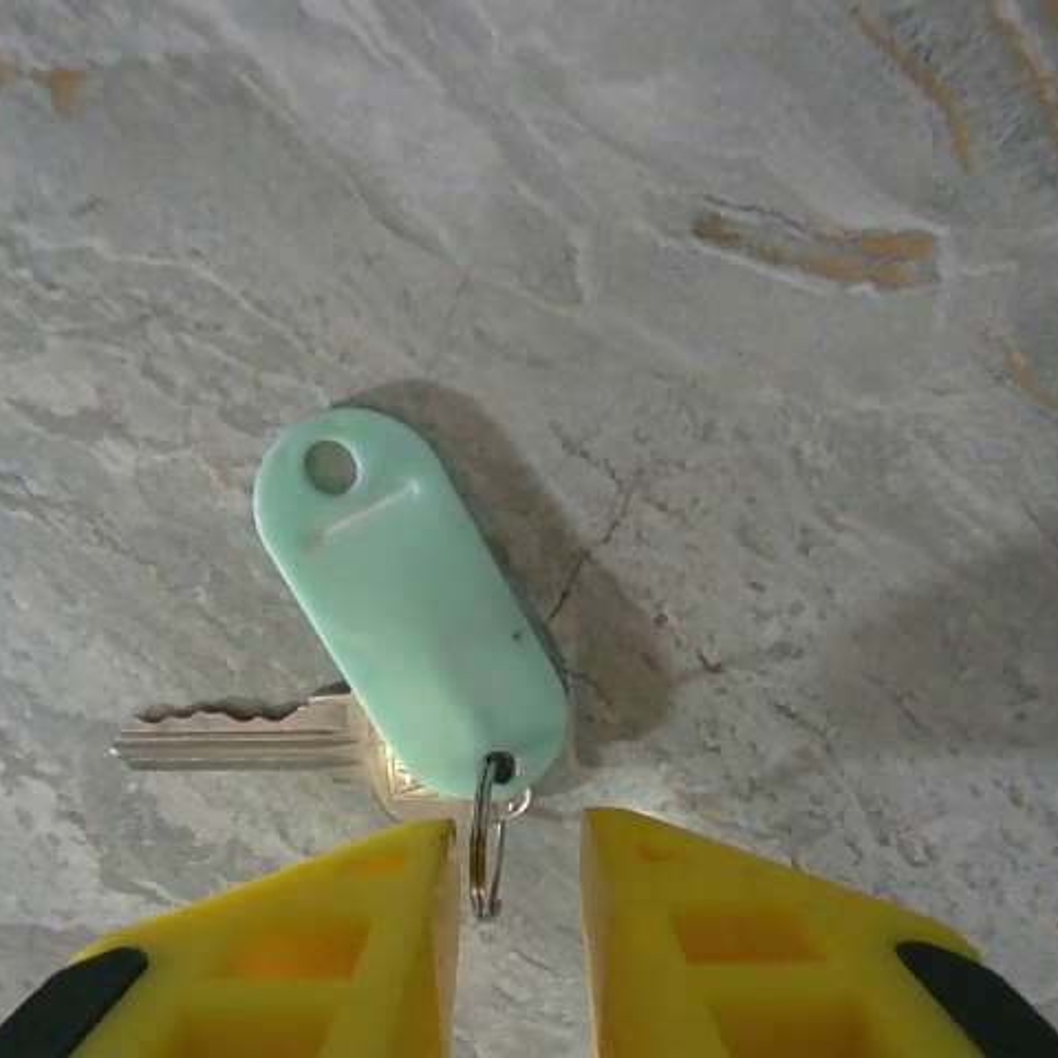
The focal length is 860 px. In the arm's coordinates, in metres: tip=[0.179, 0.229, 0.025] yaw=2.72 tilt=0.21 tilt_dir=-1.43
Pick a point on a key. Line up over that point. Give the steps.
Key: pixel (278, 741)
Spot straight below the gripper: (530, 804)
Error right in the image ≈ -0.032 m
Error up in the image ≈ 0.005 m
Image right, in the arm's axes = (cos(yaw), sin(yaw)) = (cos(2.72), sin(2.72)) = (-0.912, 0.409)
Image up, in the arm's axes = (-sin(yaw), cos(yaw)) = (-0.409, -0.912)
Move = error right × image right + error up × image up = -0.032 × (-0.912, 0.409) + 0.005 × (-0.409, -0.912) = (0.027, -0.018) m
New position = tip + move = (0.179, 0.229) + (0.027, -0.018) = (0.206, 0.211) m
Length of the move = √(0.027² + (-0.018)²) = 0.032 m
Lined up before moving (within 0.02 m)? 0.032 ≥ 0.02, so no
